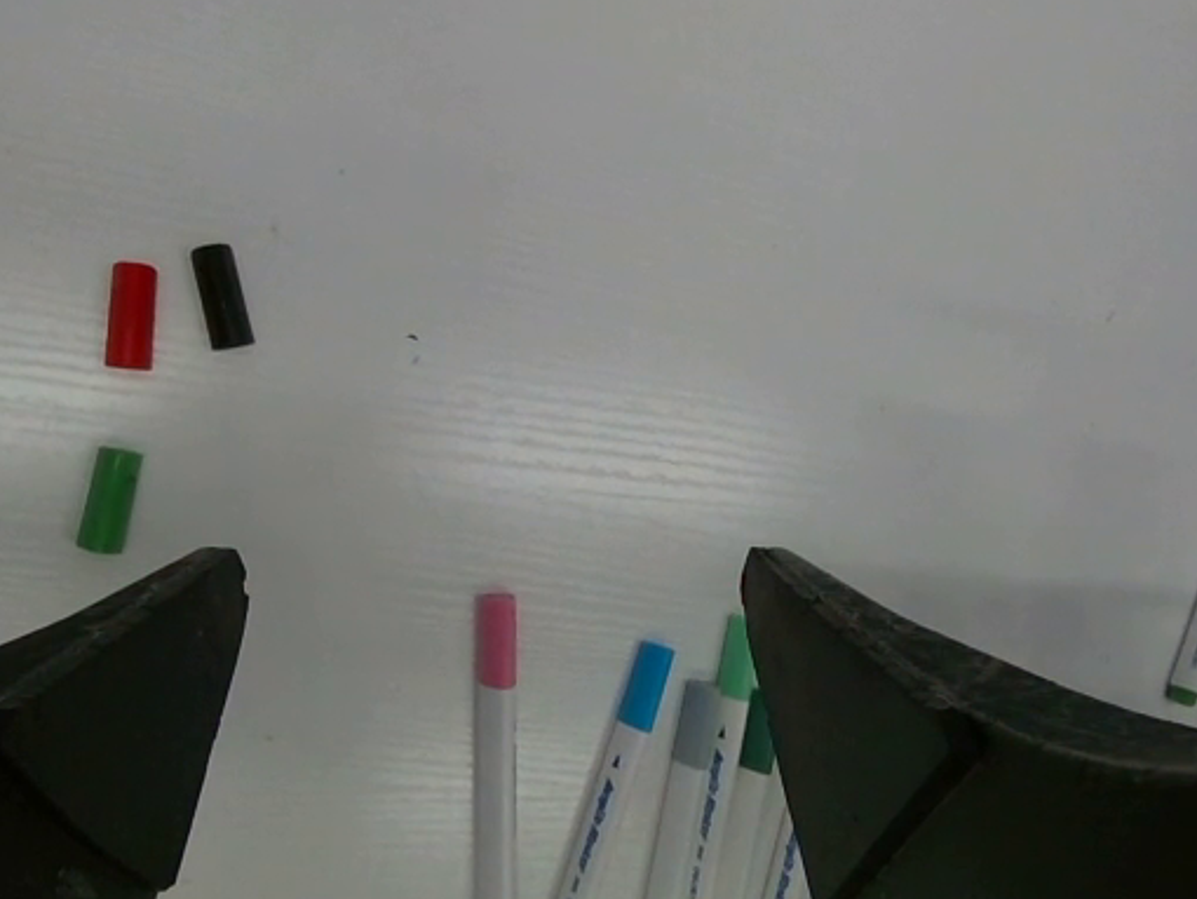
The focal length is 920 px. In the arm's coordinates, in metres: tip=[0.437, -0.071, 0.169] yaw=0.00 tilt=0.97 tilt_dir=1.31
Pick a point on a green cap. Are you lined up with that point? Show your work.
Green cap: pixel (116, 468)
Spot straight below the gripper: (340, 529)
Gap right in the image: about -0.065 m
Gap up in the image: about 0.019 m
Image right, in the arm's axes = (cos(yaw), sin(yaw)) = (cos(0.00), sin(0.00)) = (1.000, 0.000)
Image up, in the arm's axes = (-sin(yaw), cos(yaw)) = (0.000, 1.000)
Move = gap right * image right + gap up * image up = -0.065 * (1.000, 0.000) + 0.019 * (0.000, 1.000) = (-0.065, 0.019) m
New position = tip + move = (0.437, -0.071) + (-0.065, 0.019) = (0.372, -0.052) m
Length of the move = sqrt((-0.065)^2 + 0.019^2) = 0.068 m
Lined up (within 0.02 m)? 0.068 >= 0.02, so no
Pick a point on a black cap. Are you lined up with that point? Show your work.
Black cap: pixel (217, 268)
Spot straight below the gripper: (340, 529)
Gap right in the image: about -0.038 m
Gap up in the image: about 0.077 m
Image right, in the arm's axes = (cos(yaw), sin(yaw)) = (cos(0.00), sin(0.00)) = (1.000, 0.000)
Image up, in the arm's axes = (-sin(yaw), cos(yaw)) = (0.000, 1.000)
Move = gap right * image right + gap up * image up = -0.038 * (1.000, 0.000) + 0.077 * (0.000, 1.000) = (-0.038, 0.077) m
New position = tip + move = (0.437, -0.071) + (-0.038, 0.077) = (0.399, 0.006) m
Length of the move = sqrt((-0.038)^2 + 0.077^2) = 0.086 m
Lined up (within 0.02 m)? 0.086 >= 0.02, so no
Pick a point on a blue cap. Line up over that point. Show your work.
Blue cap: pixel (653, 660)
Spot straight below the gripper: (340, 529)
Gap right in the image: about 0.111 m
Gap up in the image: about -0.049 m
Image right, in the arm's axes = (cos(yaw), sin(yaw)) = (cos(0.00), sin(0.00)) = (1.000, 0.000)
Image up, in the arm's axes = (-sin(yaw), cos(yaw)) = (0.000, 1.000)
Move = gap right * image right + gap up * image up = 0.111 * (1.000, 0.000) + (-0.049) * (0.000, 1.000) = (0.111, -0.049) m
New position = tip + move = (0.437, -0.071) + (0.111, -0.049) = (0.548, -0.120) m
Length of the move = sqrt(0.111^2 + (-0.049)^2) = 0.121 m
Lined up already (within 0.02 m)? 0.121 >= 0.02, so no
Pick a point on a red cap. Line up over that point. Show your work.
Red cap: pixel (132, 292)
Spot straight below the gripper: (340, 529)
Gap right in the image: about -0.061 m
Gap up in the image: about 0.069 m
Image right, in the arm's axes = (cos(yaw), sin(yaw)) = (cos(0.00), sin(0.00)) = (1.000, 0.000)
Image up, in the arm's axes = (-sin(yaw), cos(yaw)) = (0.000, 1.000)
Move = gap right * image right + gap up * image up = -0.061 * (1.000, 0.000) + 0.069 * (0.000, 1.000) = (-0.061, 0.069) m
New position = tip + move = (0.437, -0.071) + (-0.061, 0.069) = (0.376, -0.002) m
Length of the move = sqrt((-0.061)^2 + 0.069^2) = 0.092 m
Lined up already (within 0.02 m)? 0.092 >= 0.02, so no
